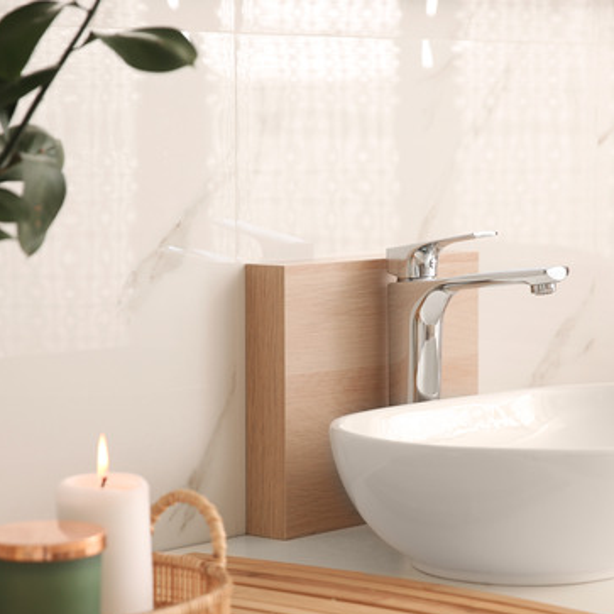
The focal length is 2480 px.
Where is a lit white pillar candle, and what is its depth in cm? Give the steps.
Location: (119, 530)
Endpoints: (100, 435), (137, 613)
Size in the image = √((137 − 100)² + (613 − 435)²) = 182 px
Physical size ≈ 13.9 cm
Depth = focal length × physical size ÷ size in the image = 2480 × 13.9 ÷ 182 = 189.4 cm
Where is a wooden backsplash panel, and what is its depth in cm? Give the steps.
Location: (323, 381)
Endpoints: (252, 533), (381, 259)
Size in the image = √((381 − 252)² + (533 − 259)²) = 303 px
Physical size ≈ 29.2 cm
Depth = focal length × physical size ÷ size in the image = 2480 × 29.2 ÷ 303 = 239.0 cm
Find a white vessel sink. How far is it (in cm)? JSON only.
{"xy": [579, 476], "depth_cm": 208.4}
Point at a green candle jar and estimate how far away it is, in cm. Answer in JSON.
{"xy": [43, 575], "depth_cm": 180.1}
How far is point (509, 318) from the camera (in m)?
2.684
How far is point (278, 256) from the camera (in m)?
2.429
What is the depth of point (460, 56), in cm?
260.0
